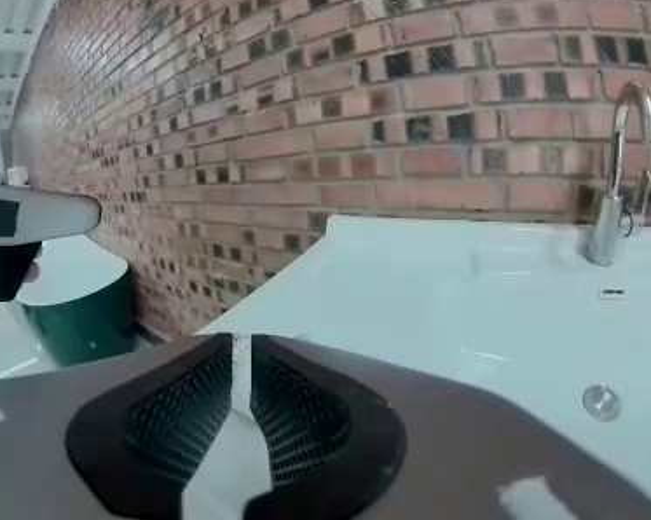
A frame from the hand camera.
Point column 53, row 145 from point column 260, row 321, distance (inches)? roughly 94.7 inches
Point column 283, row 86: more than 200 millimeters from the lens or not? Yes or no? yes
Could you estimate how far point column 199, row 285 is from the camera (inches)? roughly 35.3 inches
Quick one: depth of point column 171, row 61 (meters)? roughly 0.566 meters
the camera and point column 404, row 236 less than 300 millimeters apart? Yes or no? no
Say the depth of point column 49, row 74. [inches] roughly 36.7 inches
